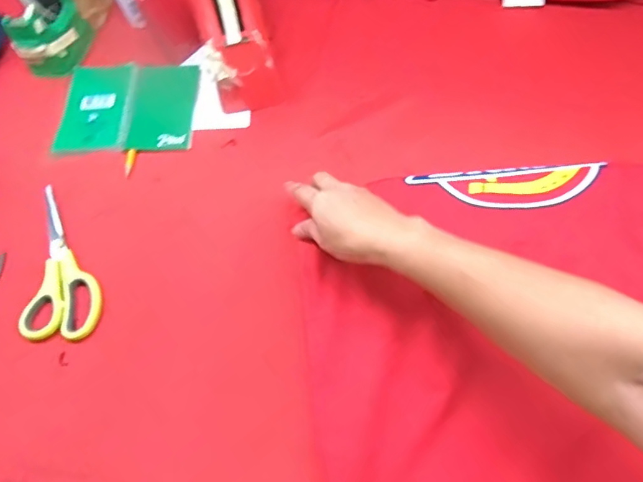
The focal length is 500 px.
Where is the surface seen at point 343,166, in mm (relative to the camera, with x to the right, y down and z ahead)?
(29, -88, 588)

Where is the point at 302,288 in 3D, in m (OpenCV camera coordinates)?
(-0.017, 0.047, 0.498)

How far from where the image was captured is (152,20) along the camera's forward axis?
24.69 inches

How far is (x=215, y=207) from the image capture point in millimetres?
567

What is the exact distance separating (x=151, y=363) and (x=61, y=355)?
82 millimetres

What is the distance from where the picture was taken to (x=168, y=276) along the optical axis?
1.761 ft

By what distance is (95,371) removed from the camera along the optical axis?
0.492 metres

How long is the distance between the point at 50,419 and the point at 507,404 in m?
0.399

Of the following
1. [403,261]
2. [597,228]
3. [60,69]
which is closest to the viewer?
[403,261]

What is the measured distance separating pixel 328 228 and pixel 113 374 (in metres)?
0.245

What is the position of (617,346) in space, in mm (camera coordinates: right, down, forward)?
(181, 64, 283)

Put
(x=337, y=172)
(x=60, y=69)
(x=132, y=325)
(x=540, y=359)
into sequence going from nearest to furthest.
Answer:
1. (x=540, y=359)
2. (x=132, y=325)
3. (x=337, y=172)
4. (x=60, y=69)

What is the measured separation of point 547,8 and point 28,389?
0.766m

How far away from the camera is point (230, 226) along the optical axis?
21.74 inches

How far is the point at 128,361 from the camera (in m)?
0.496

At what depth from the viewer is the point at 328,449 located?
0.424 metres

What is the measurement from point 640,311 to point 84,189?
555 mm

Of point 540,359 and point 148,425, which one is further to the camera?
point 148,425

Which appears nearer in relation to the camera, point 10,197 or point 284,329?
point 284,329

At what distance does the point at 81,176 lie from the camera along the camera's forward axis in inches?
23.43

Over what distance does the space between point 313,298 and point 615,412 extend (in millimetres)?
280

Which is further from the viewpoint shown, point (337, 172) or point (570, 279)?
point (337, 172)

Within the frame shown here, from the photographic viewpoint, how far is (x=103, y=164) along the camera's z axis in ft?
1.970
